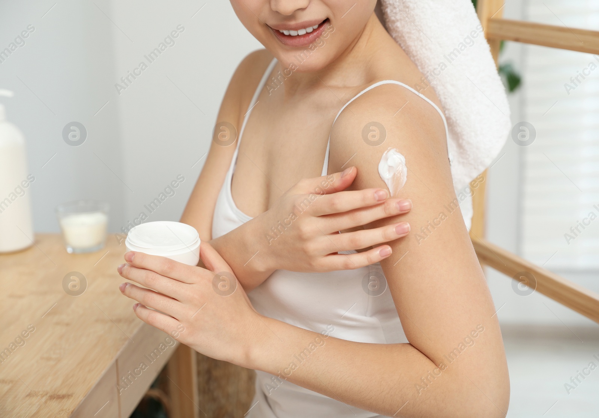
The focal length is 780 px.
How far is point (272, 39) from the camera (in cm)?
73.0
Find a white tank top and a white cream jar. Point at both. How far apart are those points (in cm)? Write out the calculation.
White tank top: pixel (315, 303), depth: about 73.6 cm
White cream jar: pixel (166, 241), depth: about 71.0 cm
Gap across the image: about 14.9 cm
Depth gap = 73.6 - 71.0 = 2.6 cm
Distance = sqrt(gap across the image^2 + depth gap^2) = sqrt(14.9^2 + 2.6^2) = 15.1 cm
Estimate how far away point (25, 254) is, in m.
1.011
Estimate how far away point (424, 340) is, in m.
0.633
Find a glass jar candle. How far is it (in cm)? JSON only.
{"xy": [83, 225], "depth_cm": 101.1}
